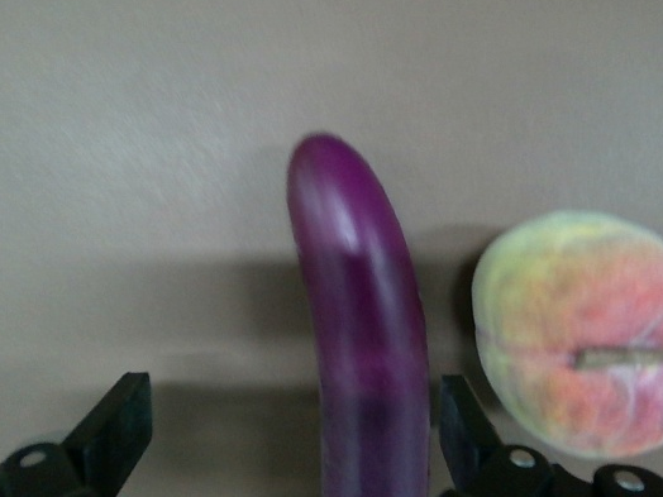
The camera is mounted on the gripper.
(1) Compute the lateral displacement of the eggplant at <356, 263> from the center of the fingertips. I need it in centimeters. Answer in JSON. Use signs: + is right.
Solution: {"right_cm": 2.0}
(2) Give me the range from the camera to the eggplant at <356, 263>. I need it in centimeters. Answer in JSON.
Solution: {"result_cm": 16.2}
